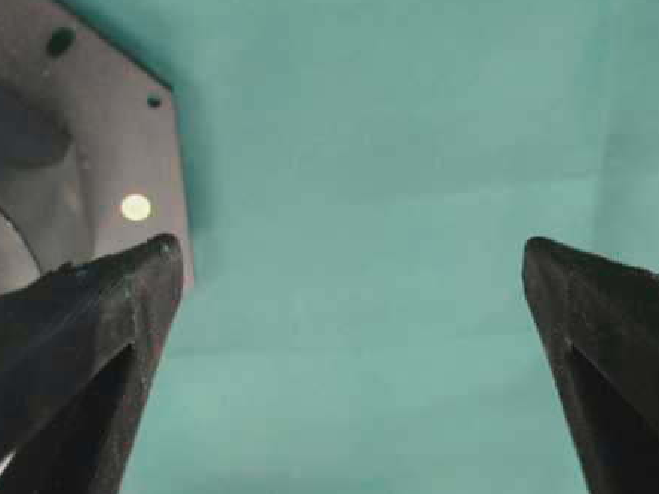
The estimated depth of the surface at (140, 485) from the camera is 479 mm.
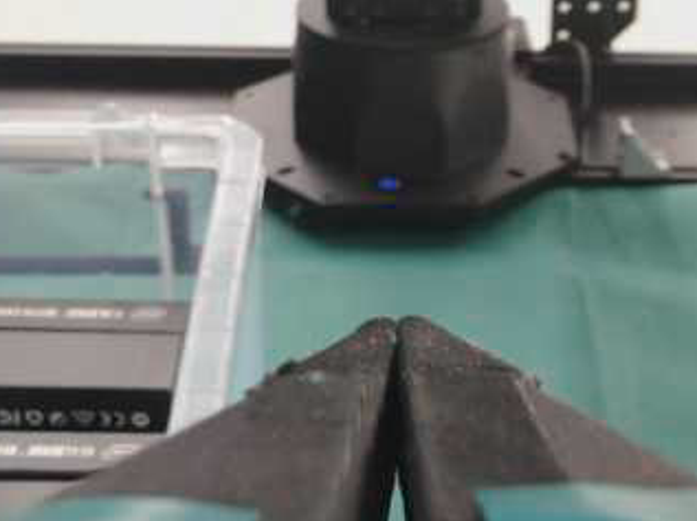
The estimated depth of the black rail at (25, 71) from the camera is 858 mm.
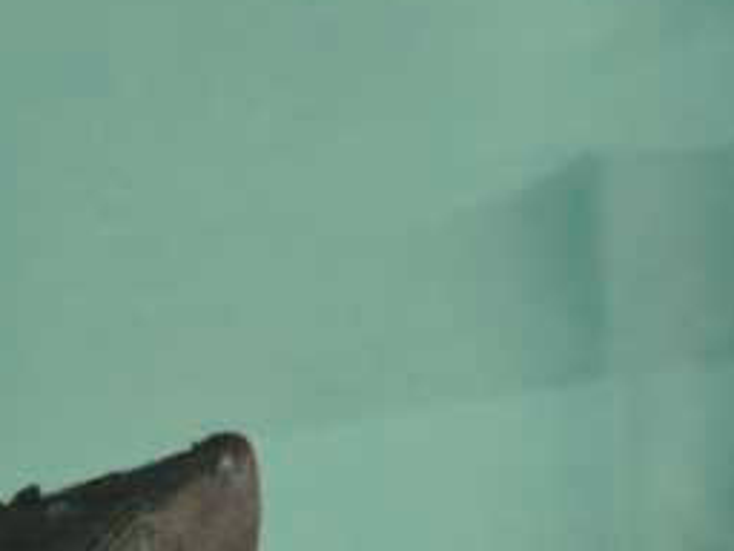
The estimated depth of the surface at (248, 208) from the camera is 390 mm.
